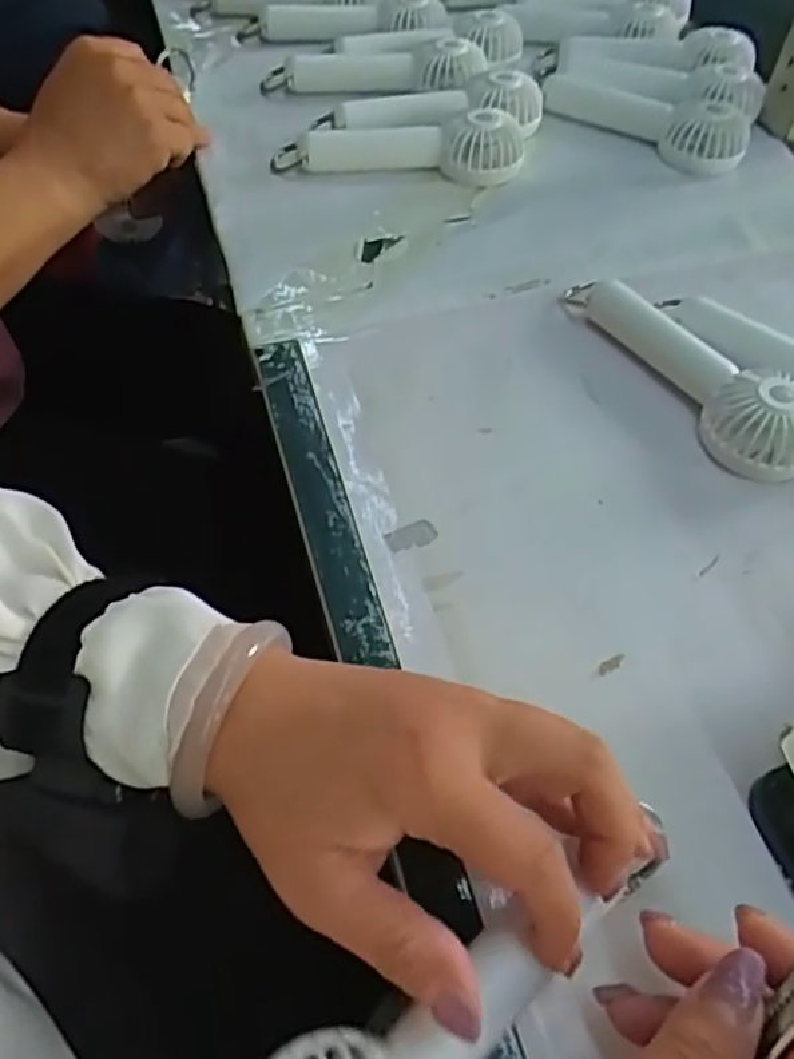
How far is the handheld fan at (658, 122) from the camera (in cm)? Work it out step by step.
Edges: (543, 104), (749, 142)
Physical size ≈ 14.9 cm
Apparent size = √((749 − 543)² + (142 − 104)²) = 209 px
Focal length ≈ 820 px
Depth = focal length × physical size / apparent size = 820 × 14.9 / 209 = 58.5 cm
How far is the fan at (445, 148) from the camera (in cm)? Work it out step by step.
Edges: (272, 170), (523, 141)
Physical size ≈ 16.9 cm
Apparent size = √((523 − 272)² + (170 − 141)²) = 253 px
Depth = focal length × physical size / apparent size = 820 × 16.9 / 253 = 54.8 cm
